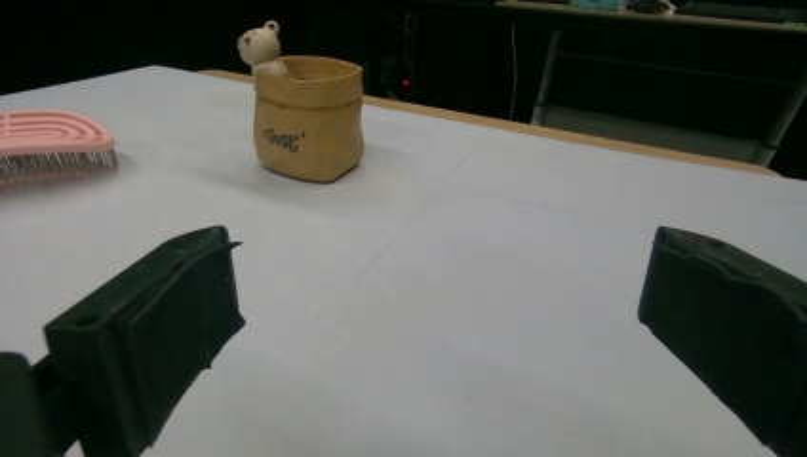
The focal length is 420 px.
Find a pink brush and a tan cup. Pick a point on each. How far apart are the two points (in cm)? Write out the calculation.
Pink brush: at (58, 147), depth ≈ 28.1 cm
Tan cup: at (307, 128), depth ≈ 28.8 cm
Difference across the image ≈ 17.0 cm
Depth difference = 28.8 − 28.1 = 0.7 cm
Straight-line distance = √(difference across the image² + depth difference²) = √(17.0² + 0.7²) = 17.0 cm
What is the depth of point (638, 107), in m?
1.530
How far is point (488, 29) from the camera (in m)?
1.617
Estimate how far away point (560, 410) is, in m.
0.161
